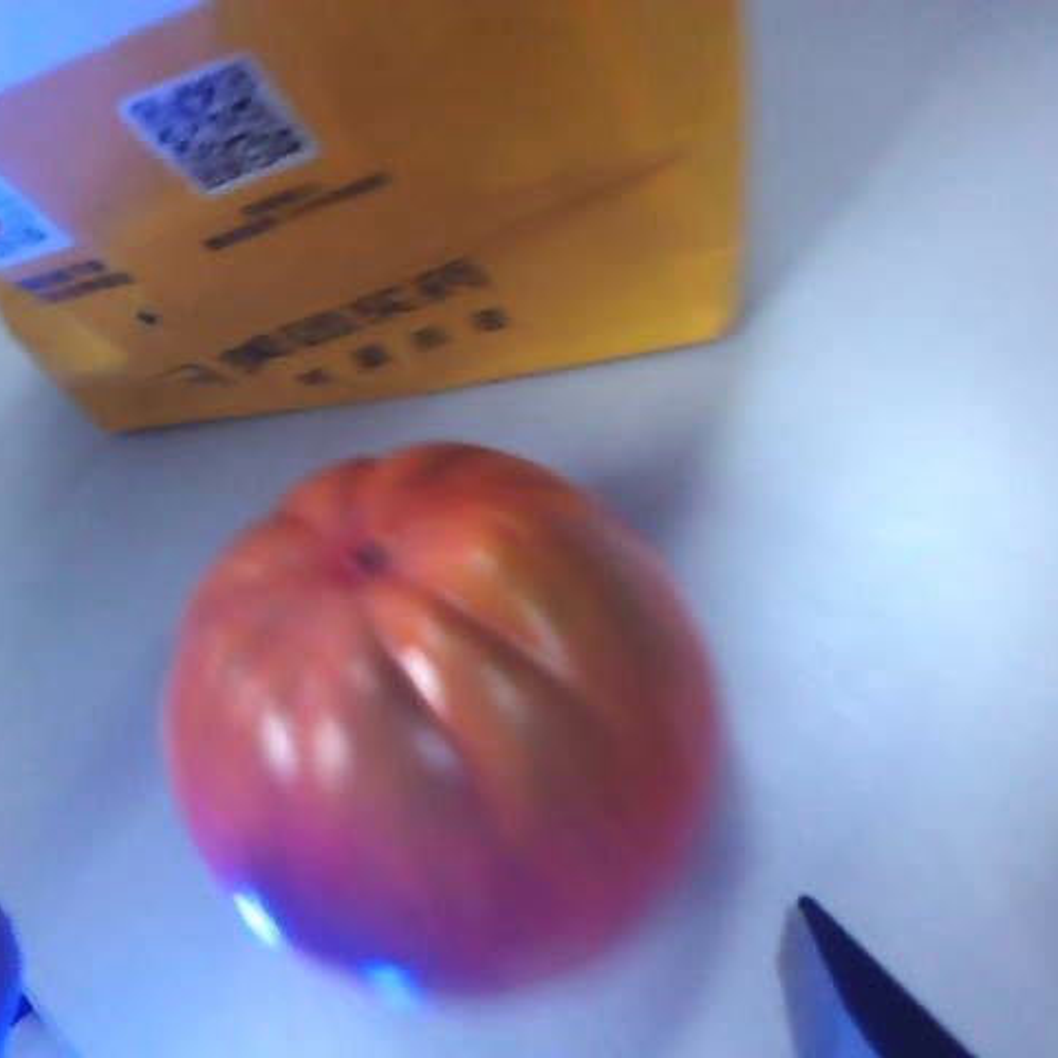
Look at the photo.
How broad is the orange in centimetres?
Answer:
7.2 centimeters
